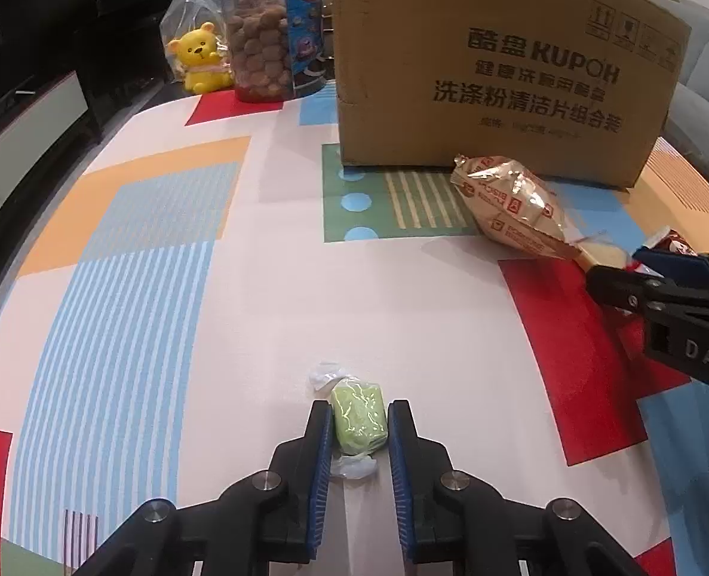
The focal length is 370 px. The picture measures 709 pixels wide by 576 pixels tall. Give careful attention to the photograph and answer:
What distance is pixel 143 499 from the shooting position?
0.104 m

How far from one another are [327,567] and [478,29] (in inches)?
9.59

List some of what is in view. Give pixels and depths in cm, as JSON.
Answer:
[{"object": "green wrapped candy", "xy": [359, 414], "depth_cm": 11.5}, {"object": "patterned tablecloth", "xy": [137, 282], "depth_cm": 17.2}]

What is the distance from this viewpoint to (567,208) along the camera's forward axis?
0.684 feet

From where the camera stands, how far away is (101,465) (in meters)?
0.110

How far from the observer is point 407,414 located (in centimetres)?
10.8

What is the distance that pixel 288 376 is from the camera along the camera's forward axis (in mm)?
138

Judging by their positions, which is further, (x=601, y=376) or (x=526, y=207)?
(x=526, y=207)

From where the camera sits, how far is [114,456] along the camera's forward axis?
11.3 cm

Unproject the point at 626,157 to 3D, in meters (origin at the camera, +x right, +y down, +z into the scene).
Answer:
(0.197, -0.101, 0.202)

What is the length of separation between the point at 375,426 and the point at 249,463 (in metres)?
0.047

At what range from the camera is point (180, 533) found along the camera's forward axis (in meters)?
0.059

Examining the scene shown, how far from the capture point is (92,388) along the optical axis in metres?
0.132

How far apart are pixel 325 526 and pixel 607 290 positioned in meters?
0.161

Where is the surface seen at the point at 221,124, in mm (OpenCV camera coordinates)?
(-118, -148, 292)

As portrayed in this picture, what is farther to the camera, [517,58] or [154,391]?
[517,58]

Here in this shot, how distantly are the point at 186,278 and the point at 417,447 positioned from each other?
0.139m
